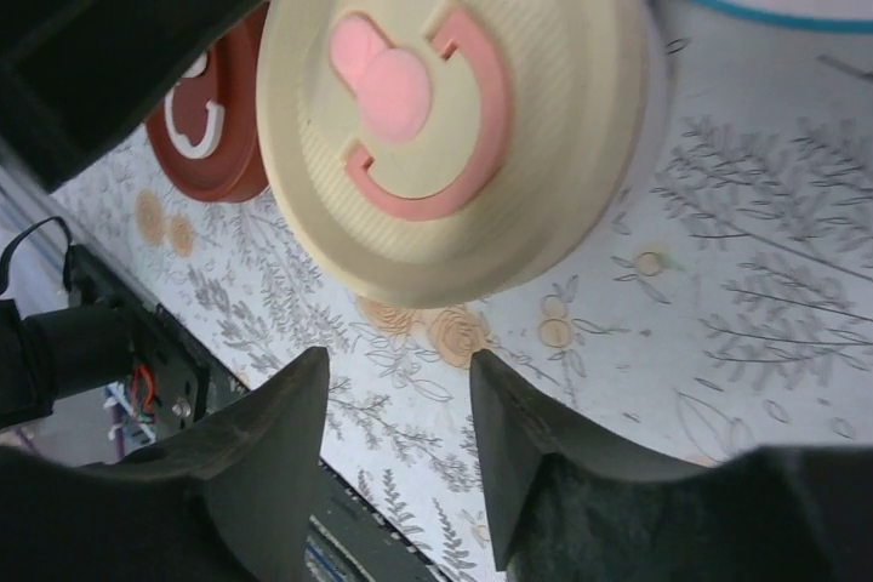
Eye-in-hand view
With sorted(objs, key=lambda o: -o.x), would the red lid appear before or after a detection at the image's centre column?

After

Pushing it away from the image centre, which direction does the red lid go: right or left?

Left

